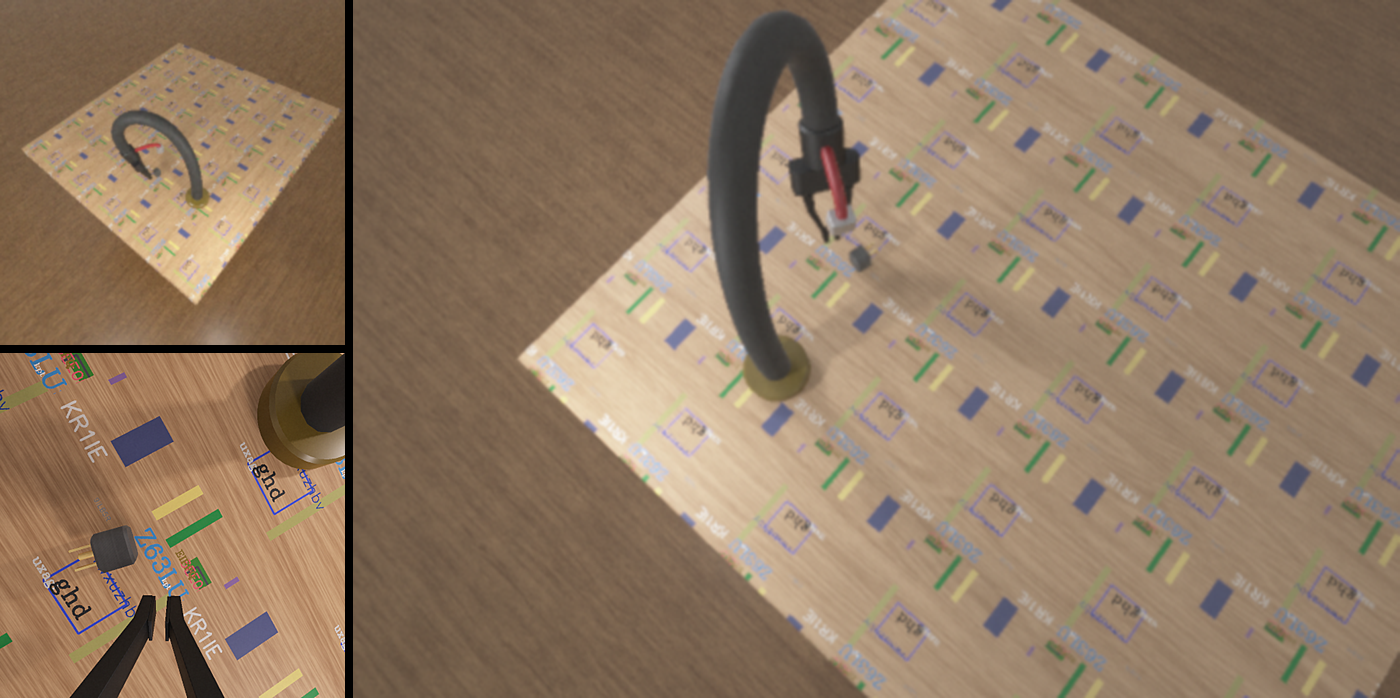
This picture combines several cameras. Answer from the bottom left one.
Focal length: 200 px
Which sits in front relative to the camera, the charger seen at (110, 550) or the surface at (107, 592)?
the charger seen at (110, 550)
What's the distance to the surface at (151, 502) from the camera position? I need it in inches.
6 in
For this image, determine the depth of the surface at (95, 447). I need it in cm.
16 cm
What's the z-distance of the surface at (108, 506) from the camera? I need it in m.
0.16 m
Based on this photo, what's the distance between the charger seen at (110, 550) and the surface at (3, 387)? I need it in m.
0.14 m
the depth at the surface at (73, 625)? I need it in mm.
157 mm
